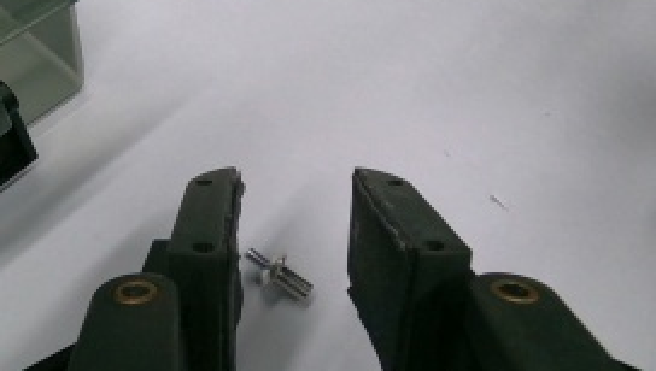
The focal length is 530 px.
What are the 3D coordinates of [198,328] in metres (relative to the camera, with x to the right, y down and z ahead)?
(-0.019, 0.021, 0.075)

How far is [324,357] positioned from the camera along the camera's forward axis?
0.380ft

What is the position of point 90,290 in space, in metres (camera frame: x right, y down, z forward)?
(-0.052, 0.023, 0.108)

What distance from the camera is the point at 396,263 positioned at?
0.262 ft

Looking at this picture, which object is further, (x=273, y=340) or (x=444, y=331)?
(x=273, y=340)

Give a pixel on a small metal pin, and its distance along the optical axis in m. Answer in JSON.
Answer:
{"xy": [278, 273], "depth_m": 0.118}

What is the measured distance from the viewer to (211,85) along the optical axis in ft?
0.474

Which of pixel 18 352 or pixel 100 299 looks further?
pixel 18 352

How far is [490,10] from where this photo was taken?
0.196 m

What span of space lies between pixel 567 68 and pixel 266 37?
0.343 ft

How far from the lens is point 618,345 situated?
0.141 m

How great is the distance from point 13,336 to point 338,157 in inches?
3.55

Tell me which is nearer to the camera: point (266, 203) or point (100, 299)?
point (100, 299)

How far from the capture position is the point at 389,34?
0.175 metres

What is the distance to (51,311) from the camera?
10.3 centimetres

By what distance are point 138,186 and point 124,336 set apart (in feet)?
0.227

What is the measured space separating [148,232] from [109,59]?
5.3 centimetres

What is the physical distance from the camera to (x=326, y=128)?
148 mm
